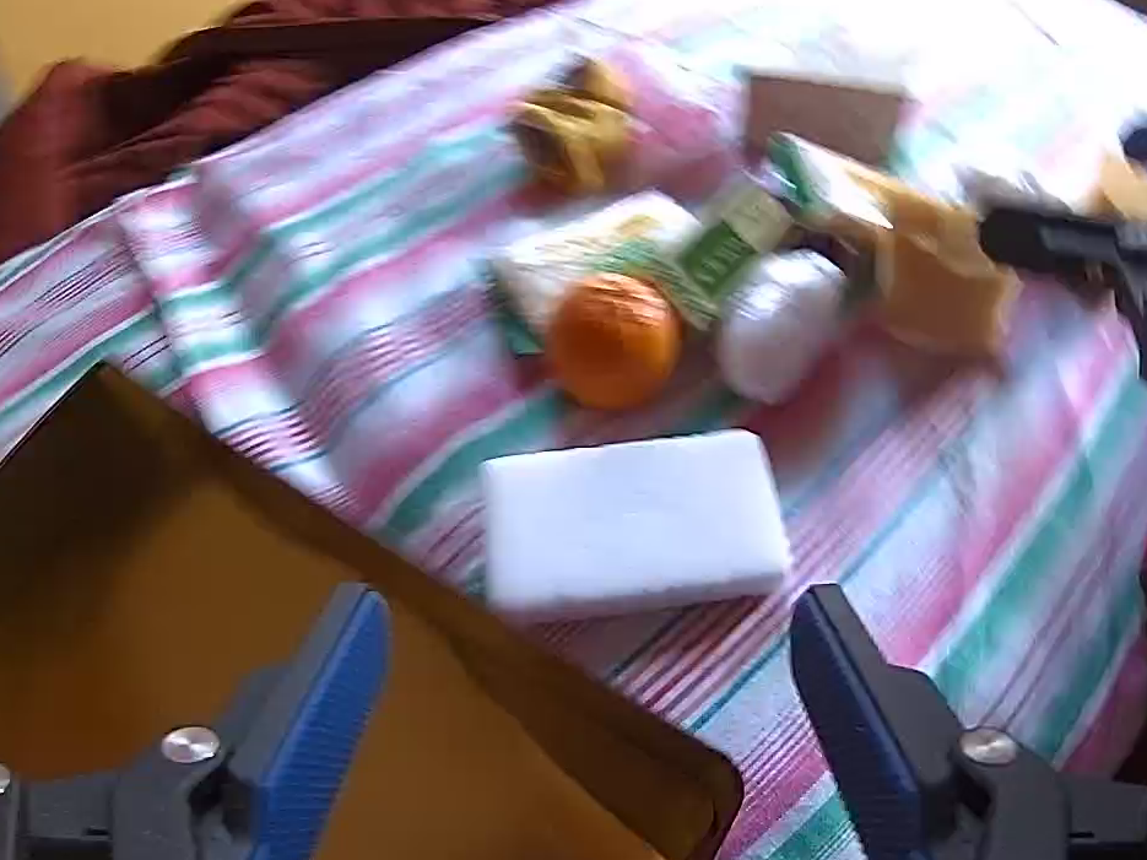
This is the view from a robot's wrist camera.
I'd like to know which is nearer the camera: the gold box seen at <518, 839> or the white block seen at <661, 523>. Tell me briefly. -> The gold box, it seems.
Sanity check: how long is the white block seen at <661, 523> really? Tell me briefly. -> 0.101 m end to end.
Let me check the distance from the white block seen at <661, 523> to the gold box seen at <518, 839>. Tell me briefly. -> About 0.115 m.
